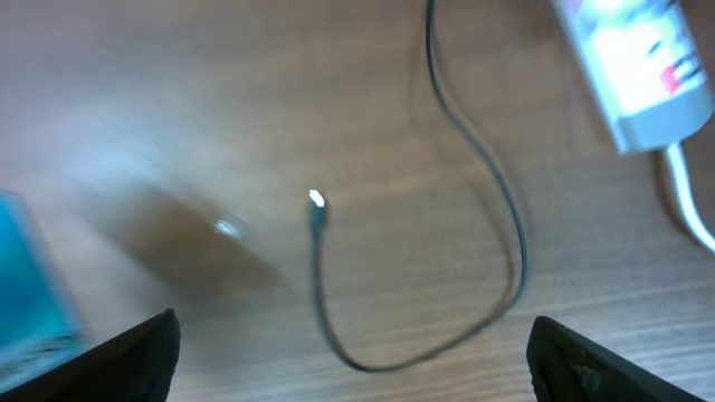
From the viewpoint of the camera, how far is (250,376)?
1.071ft

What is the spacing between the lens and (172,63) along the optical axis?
331 millimetres

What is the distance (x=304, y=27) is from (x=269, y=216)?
0.17 metres

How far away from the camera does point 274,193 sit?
32.4 centimetres

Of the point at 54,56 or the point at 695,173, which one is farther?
the point at 54,56

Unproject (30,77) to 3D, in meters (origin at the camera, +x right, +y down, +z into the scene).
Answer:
(-0.310, -0.117, 0.344)

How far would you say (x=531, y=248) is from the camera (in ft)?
1.00

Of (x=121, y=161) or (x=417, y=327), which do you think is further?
(x=121, y=161)

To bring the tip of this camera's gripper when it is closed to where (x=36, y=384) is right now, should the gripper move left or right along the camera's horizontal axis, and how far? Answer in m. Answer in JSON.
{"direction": "left", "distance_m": 0.052}

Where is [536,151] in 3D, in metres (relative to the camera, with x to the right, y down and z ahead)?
(0.154, -0.041, 0.305)

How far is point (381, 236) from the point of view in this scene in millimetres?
316

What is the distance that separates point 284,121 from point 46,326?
0.988 ft

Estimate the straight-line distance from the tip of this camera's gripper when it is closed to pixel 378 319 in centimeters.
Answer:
23.4

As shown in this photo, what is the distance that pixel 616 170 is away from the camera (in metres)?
0.30

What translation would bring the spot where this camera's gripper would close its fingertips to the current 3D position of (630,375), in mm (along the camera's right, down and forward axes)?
(49, -4, -32)

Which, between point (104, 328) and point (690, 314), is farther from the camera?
point (104, 328)

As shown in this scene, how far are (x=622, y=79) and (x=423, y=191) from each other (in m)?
0.17

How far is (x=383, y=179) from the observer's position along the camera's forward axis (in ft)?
1.03

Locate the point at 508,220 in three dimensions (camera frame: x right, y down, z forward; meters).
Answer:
(0.131, 0.018, 0.307)

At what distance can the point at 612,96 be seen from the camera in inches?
11.09

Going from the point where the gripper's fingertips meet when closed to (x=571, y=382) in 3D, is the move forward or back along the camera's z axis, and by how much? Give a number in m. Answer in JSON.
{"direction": "back", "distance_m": 0.017}

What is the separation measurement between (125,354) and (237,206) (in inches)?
10.28

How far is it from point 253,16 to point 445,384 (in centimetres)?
36.8

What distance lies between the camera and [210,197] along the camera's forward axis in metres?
0.33

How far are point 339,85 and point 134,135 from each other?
0.20 m
